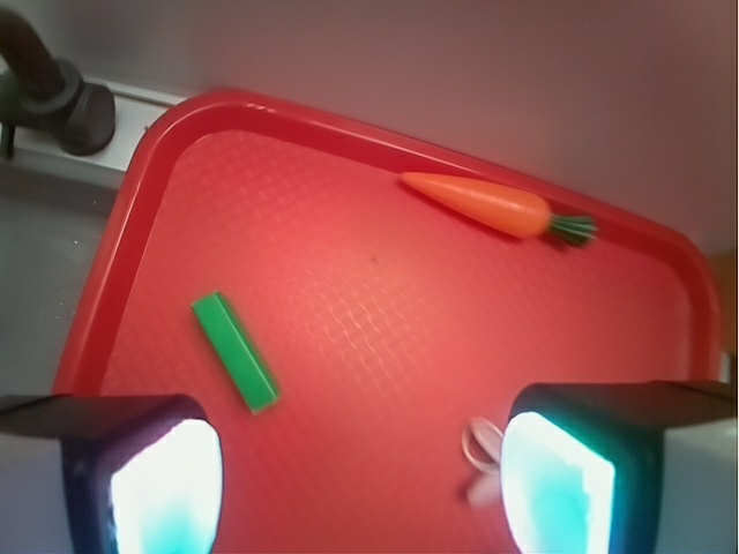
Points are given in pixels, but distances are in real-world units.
d(the spot at (218, 149), the spot at (305, 413)): 6in
nearest pick (the spot at (534, 274), the spot at (82, 83)): the spot at (82, 83)
the spot at (719, 267) vs the spot at (30, 189) closest: the spot at (30, 189)
the spot at (305, 413) depth (from camera): 8in
direct distance the spot at (30, 189)–the spot at (534, 274): 12in
the spot at (409, 247) depth from viewpoint: 9in
the spot at (218, 149) depth: 9in
